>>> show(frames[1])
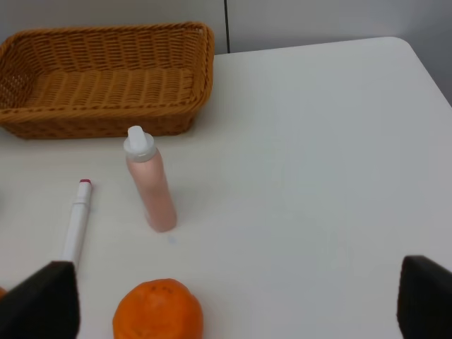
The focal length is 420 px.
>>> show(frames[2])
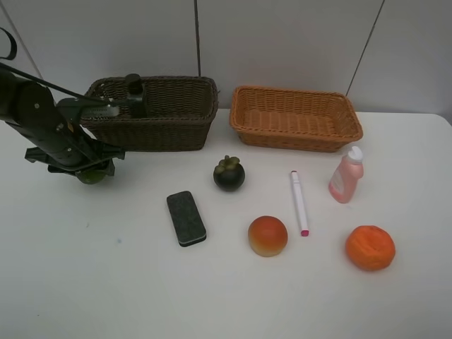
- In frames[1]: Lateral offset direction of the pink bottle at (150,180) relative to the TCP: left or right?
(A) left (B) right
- (A)
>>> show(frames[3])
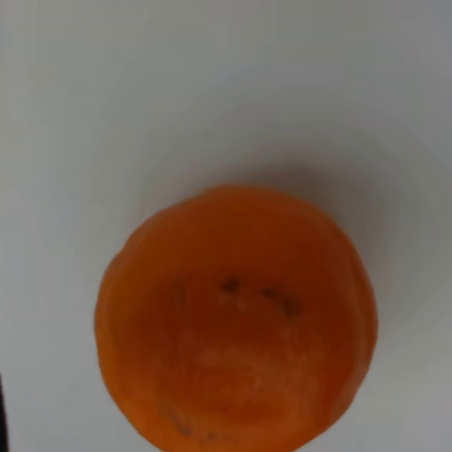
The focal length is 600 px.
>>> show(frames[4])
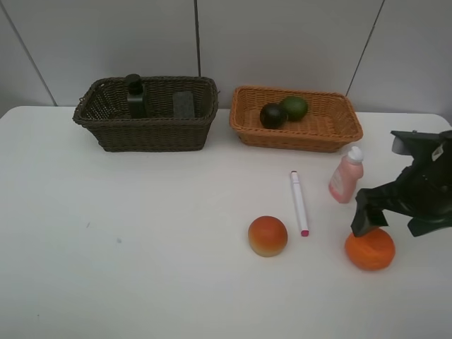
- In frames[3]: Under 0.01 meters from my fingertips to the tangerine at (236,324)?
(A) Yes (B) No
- (B)
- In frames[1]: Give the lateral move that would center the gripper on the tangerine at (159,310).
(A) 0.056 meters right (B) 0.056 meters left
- (B)
